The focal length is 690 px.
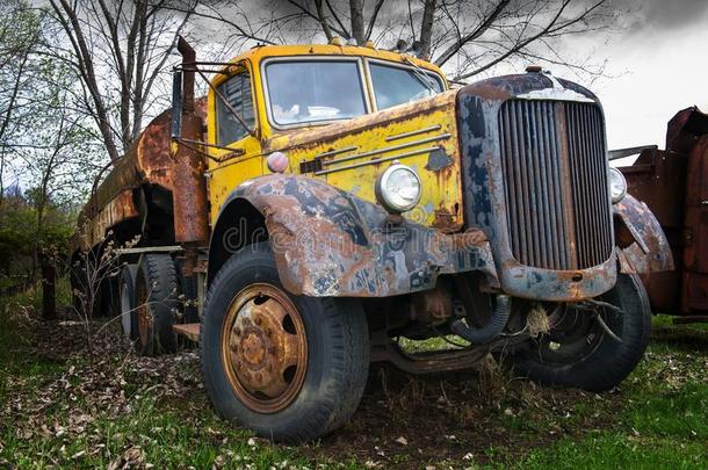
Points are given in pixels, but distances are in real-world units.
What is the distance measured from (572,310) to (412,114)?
1874mm

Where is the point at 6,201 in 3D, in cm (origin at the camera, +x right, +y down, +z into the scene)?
(-690, -67, 1372)

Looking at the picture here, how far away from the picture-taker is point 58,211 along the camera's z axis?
16500 mm

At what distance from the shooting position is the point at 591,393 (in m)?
4.81

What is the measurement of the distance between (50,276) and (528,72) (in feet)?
26.0

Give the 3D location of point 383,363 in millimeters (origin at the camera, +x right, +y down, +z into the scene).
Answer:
(225, 982, 5266)

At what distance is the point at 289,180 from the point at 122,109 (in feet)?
46.5

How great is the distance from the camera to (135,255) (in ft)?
27.7

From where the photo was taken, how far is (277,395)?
3.76 m

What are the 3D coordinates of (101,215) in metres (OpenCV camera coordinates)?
(-3.38, -0.26, 9.27)

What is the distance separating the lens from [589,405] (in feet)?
15.0

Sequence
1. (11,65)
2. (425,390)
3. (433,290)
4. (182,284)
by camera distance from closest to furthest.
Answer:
(433,290)
(425,390)
(182,284)
(11,65)

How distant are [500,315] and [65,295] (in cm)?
1175

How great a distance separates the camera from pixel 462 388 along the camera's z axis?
16.4ft

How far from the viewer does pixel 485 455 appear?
3629 mm

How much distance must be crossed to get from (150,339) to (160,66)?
39.4 ft

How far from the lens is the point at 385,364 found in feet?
17.2

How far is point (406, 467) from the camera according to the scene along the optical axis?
345 cm

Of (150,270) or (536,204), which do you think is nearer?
(536,204)

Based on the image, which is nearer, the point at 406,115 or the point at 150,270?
the point at 406,115

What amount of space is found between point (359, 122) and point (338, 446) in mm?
1952

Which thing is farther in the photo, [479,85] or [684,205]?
[684,205]

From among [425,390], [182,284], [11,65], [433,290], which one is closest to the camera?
[433,290]
